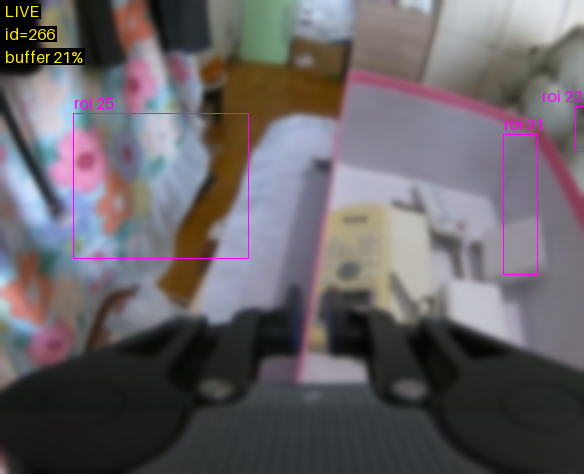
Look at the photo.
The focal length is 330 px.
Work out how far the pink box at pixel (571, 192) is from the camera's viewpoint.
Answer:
19.5 cm
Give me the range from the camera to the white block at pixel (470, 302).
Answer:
21.3 cm
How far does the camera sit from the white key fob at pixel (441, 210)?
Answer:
29.8 cm
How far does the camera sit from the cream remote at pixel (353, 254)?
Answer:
23.9 cm
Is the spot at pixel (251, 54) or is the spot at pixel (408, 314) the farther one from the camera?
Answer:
the spot at pixel (251, 54)
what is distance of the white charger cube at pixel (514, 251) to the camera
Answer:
22.8 cm
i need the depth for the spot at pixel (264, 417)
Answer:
5.4 cm
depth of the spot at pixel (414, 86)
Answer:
25.6 cm
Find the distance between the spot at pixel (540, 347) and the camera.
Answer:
20.5 cm
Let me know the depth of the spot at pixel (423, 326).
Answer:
8.6 cm
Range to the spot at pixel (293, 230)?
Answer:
28.0 cm
